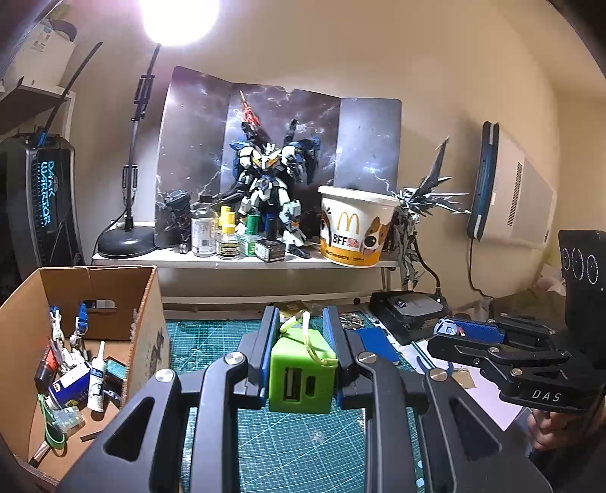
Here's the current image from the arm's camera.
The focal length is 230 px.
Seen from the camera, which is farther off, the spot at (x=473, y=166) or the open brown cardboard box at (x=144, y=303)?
The spot at (x=473, y=166)

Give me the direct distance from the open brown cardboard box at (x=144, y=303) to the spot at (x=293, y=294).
15.1 inches

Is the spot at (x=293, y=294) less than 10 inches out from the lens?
No

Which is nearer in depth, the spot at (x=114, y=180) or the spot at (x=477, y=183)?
The spot at (x=114, y=180)

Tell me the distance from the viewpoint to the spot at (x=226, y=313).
19.4 inches

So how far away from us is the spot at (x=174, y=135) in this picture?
14.6 inches

